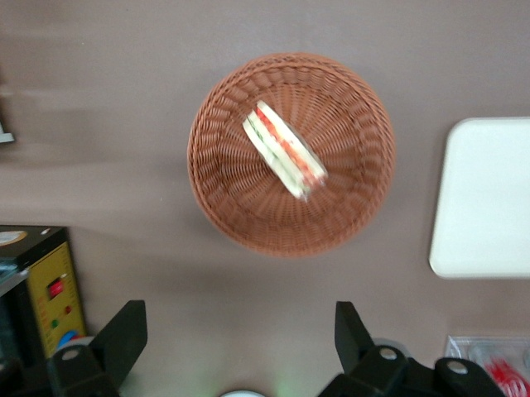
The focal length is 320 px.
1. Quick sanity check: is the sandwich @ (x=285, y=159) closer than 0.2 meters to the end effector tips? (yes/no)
No.
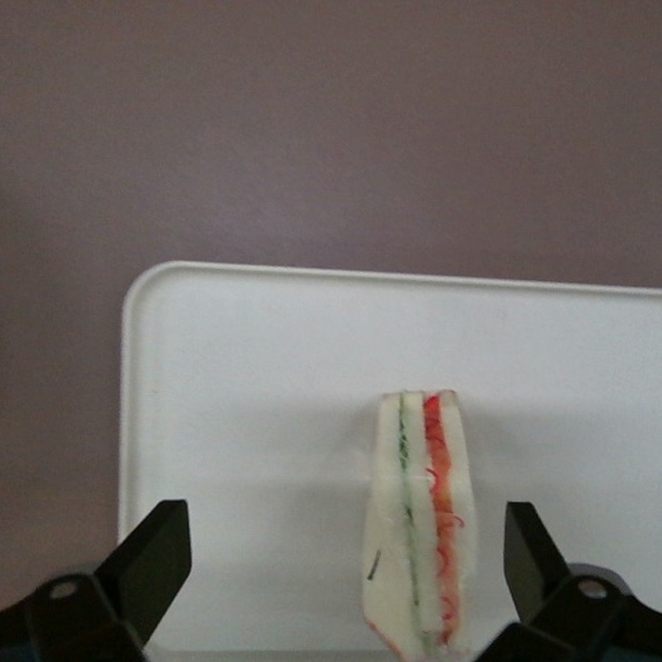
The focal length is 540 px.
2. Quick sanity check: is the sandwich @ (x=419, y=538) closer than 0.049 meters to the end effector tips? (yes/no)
No.
